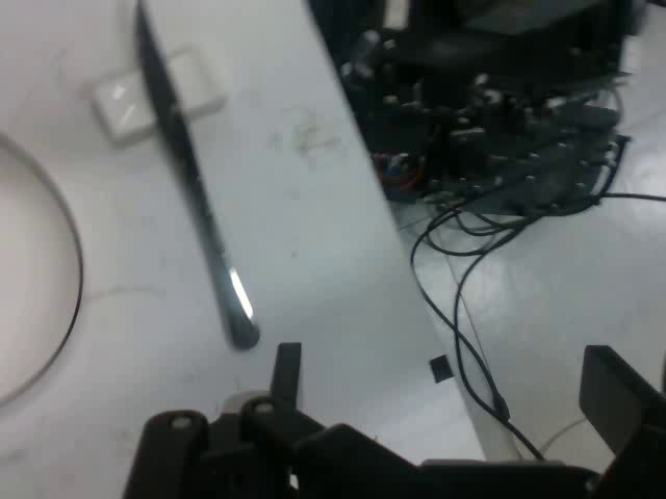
I'd like the distance from the camera to pixel (x=578, y=232).
1: 130.0 cm
2: 27.2 cm
3: 77.2 cm
4: 45.9 cm
1: 130.0 cm

Determine whether pixel (x=55, y=71) is positioned at a distance of less than 51 cm from the camera.
1: No
2: Yes
2: Yes

how much further back is pixel (x=523, y=418) compared to pixel (x=103, y=418)
1: 46.6 cm
2: 91.9 cm
2: 91.9 cm

